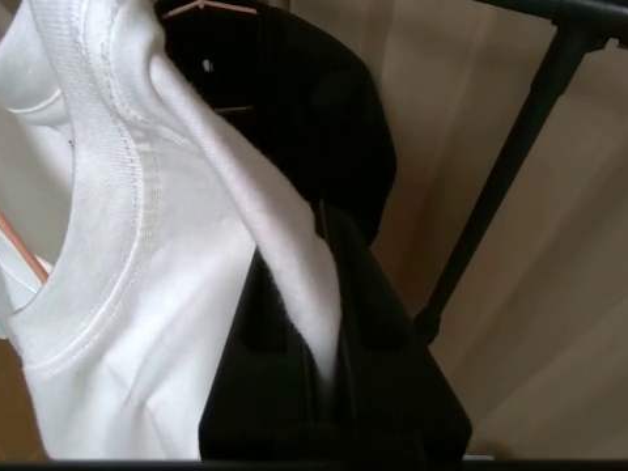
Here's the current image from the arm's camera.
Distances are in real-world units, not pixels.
Prompt: What distance is there between the spot at pixel (602,181) and the spot at pixel (489,339)? Use a full sentence.
Response: In the real scene, the spot at pixel (602,181) and the spot at pixel (489,339) are separated by 42.7 centimetres, point to point.

Prompt: What distance is there between the spot at pixel (544,448) and the spot at pixel (462,329)? Use a full sentence.
Response: In the real scene, the spot at pixel (544,448) and the spot at pixel (462,329) are separated by 36.4 centimetres, point to point.

Prompt: What distance is there between the spot at pixel (463,203) and the spot at pixel (164,255)? Use a full sentence.
Response: In the real scene, the spot at pixel (463,203) and the spot at pixel (164,255) are separated by 65.7 centimetres, point to point.

Prompt: Please tell me the depth of the spot at pixel (543,377) as seen from the camera. Use a full sentence.
Response: The picture puts the spot at pixel (543,377) at a depth of 85.9 centimetres.

Prompt: With the spot at pixel (602,181) as zero, what's the depth of the spot at pixel (489,339)? Use a full sentence.
Response: How much farther the spot at pixel (489,339) is than the spot at pixel (602,181) from the camera: 31.9 centimetres.

